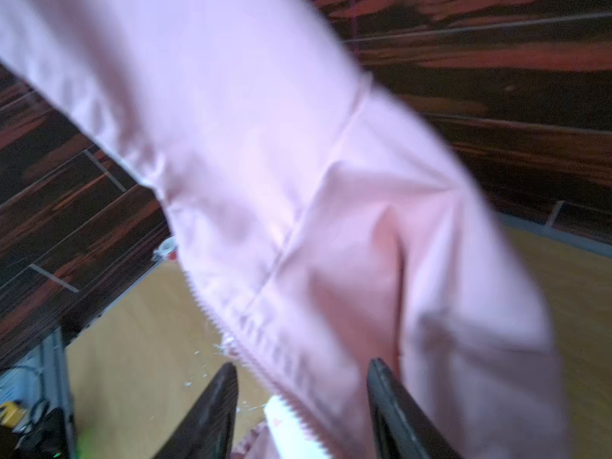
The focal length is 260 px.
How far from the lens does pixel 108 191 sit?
579 millimetres

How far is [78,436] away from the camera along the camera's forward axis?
1.389 feet

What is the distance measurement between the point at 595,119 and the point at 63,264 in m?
0.94

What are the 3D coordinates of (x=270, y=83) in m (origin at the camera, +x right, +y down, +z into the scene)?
(-0.016, -0.062, 0.115)

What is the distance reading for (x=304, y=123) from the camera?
0.12 m

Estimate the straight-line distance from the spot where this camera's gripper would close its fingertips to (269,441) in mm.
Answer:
322

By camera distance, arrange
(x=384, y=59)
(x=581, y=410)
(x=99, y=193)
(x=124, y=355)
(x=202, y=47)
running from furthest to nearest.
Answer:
(x=99, y=193)
(x=124, y=355)
(x=384, y=59)
(x=581, y=410)
(x=202, y=47)

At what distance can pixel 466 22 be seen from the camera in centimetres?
31.8

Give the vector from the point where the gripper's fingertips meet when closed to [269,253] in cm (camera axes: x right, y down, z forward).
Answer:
(-1.7, -3.7, 5.1)

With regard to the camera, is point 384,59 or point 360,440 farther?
point 384,59

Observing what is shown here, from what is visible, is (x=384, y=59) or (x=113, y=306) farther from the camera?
(x=113, y=306)

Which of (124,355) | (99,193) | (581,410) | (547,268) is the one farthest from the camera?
(99,193)

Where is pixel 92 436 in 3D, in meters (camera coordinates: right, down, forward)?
(-0.352, 0.319, 0.416)

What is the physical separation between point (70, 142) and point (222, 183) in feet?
1.90

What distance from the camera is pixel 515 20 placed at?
0.947ft

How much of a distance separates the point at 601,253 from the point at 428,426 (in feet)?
1.63

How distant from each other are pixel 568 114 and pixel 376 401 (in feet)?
1.36

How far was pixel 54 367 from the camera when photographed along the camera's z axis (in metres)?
0.53

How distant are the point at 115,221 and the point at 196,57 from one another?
2.105ft

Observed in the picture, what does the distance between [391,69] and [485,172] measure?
0.22 metres

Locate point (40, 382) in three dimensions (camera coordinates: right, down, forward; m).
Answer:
(-0.546, 0.293, 0.516)

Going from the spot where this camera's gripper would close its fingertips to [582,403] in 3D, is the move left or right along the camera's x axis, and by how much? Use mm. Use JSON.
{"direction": "right", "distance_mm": 295}

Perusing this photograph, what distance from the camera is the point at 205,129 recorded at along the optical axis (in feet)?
0.44

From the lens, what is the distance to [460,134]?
1.367ft

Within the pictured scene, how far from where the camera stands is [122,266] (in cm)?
65.7

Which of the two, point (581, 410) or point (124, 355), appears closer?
point (581, 410)

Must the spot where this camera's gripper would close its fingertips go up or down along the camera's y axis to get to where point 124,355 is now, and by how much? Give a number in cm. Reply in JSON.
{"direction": "down", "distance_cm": 18.3}
